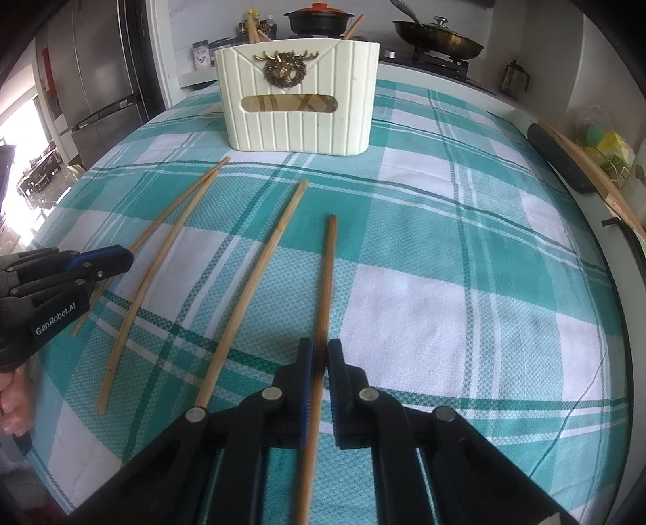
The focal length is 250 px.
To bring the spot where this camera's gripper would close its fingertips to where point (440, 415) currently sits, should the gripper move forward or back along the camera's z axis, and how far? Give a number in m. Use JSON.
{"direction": "back", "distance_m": 0.066}

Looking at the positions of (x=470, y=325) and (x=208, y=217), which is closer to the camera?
(x=470, y=325)

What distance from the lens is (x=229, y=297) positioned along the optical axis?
0.145 metres

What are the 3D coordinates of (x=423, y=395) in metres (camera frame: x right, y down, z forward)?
(0.056, 0.062, 0.113)

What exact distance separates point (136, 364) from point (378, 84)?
26.02 inches

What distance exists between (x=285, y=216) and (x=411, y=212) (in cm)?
10.2

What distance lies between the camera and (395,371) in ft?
0.398

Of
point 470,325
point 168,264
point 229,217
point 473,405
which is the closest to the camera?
point 473,405

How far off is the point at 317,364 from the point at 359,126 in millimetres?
216

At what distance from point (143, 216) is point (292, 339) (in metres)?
0.190

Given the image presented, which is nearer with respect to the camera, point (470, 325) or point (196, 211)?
point (470, 325)

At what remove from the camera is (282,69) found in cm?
15.9

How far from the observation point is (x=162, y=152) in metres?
0.267

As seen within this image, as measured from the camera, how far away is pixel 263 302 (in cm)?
14.4

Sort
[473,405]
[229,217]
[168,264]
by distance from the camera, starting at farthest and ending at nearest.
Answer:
[229,217], [168,264], [473,405]

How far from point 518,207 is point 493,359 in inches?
7.69

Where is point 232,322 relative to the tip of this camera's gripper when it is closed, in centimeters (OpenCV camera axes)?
(-5.0, -1.3, 0.3)

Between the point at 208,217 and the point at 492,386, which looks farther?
the point at 208,217

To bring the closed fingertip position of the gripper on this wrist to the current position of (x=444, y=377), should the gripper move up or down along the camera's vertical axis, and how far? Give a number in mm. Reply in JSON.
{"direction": "down", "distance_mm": 18}

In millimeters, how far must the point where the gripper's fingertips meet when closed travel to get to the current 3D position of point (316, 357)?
6

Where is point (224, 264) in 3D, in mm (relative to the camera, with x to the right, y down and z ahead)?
(-63, -10, 158)

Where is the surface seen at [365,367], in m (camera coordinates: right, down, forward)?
(0.025, 0.046, 0.123)

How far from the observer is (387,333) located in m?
0.133

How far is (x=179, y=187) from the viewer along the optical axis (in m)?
0.213

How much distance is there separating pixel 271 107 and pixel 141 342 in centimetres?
23.1

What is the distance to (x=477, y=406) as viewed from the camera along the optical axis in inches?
4.18

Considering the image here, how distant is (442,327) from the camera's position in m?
0.134
